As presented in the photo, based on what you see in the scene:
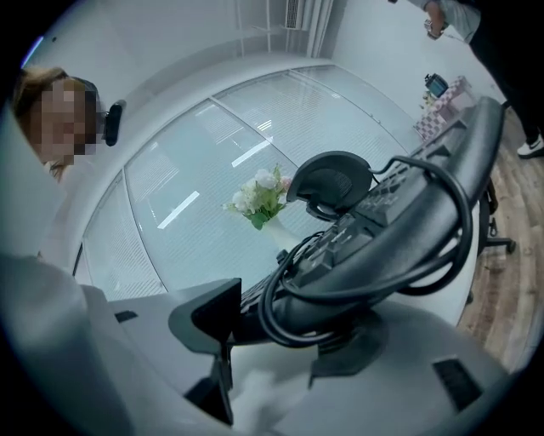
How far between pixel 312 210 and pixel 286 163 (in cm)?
44.5

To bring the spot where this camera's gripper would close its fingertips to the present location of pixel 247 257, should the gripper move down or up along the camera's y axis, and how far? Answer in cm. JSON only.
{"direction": "down", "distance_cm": 13.5}

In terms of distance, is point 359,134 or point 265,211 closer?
point 265,211

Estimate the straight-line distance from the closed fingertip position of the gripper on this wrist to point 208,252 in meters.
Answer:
0.59

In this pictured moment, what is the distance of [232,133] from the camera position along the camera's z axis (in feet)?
2.43

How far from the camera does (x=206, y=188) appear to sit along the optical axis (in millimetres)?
652

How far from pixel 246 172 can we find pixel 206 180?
0.23 meters

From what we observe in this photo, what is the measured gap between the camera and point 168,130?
732 millimetres

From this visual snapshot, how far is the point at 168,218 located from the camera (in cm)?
60.2

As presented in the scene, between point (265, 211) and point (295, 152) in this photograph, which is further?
point (295, 152)

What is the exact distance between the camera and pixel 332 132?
2.453 feet

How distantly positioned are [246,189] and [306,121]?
2.638 feet

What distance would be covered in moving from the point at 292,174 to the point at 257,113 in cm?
57.3

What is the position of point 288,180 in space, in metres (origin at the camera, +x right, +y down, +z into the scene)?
(0.035, -0.112, 0.372)

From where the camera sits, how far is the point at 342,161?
235 millimetres

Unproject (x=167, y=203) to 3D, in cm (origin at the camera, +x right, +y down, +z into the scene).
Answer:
(-63.8, -9.1, 61.8)

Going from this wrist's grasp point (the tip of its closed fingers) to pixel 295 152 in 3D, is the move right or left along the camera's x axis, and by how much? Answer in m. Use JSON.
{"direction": "right", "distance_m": 0.118}

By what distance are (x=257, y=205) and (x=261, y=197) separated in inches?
0.91

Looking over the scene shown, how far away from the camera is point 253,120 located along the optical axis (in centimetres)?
76.2

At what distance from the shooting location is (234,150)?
0.71 m

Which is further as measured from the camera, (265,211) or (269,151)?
(269,151)

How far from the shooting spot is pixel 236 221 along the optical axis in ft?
2.06

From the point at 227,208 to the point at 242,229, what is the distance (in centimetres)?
28.7

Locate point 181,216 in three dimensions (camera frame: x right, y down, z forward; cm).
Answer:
(-52.3, -1.0, 61.1)

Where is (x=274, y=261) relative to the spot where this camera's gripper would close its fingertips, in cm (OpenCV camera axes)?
(-0.6, 15.6, 49.7)
